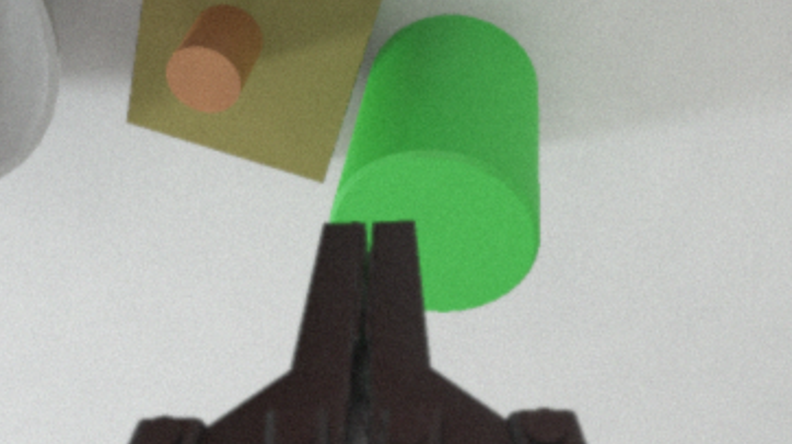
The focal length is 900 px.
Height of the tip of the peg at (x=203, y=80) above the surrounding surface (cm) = 2.6 centimeters
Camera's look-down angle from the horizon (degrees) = 50 degrees
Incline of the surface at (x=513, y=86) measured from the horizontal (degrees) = 90 degrees
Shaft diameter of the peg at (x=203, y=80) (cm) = 2.1 centimeters
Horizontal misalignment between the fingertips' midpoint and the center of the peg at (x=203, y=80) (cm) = 7.1 centimeters
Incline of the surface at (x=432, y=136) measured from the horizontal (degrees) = 90 degrees
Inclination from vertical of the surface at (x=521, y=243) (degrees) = 89 degrees
